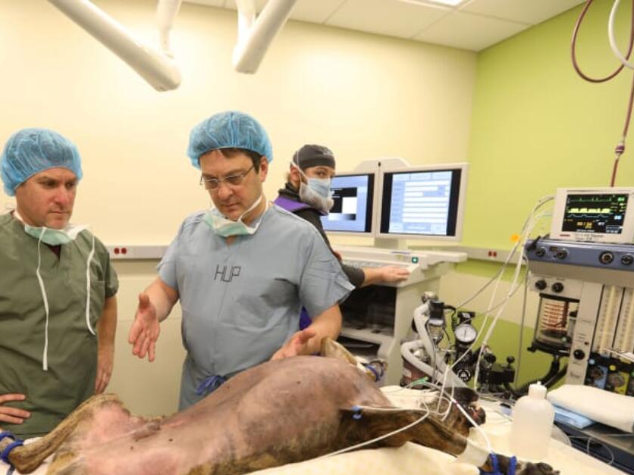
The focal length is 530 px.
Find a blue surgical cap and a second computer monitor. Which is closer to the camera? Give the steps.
Blue surgical cap: at (228, 135), depth ≈ 152.8 cm
Second computer monitor: at (423, 203), depth ≈ 249.7 cm
Depths: 152.8 < 249.7
Closer to the camera: blue surgical cap
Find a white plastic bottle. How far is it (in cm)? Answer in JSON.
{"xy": [532, 425], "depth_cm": 131.3}
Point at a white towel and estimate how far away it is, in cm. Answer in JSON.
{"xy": [607, 407], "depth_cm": 155.3}
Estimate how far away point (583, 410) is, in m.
1.59
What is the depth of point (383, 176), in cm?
260.2
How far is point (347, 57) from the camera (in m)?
3.11
